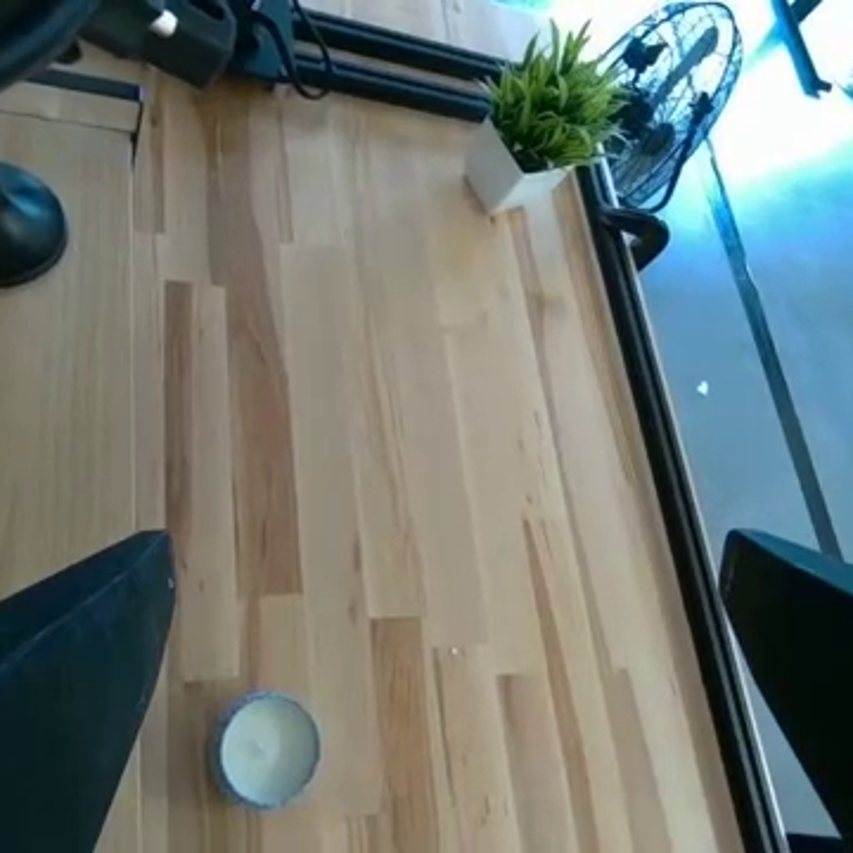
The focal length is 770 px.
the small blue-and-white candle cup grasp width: 0.062 m
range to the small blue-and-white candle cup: 0.438 m
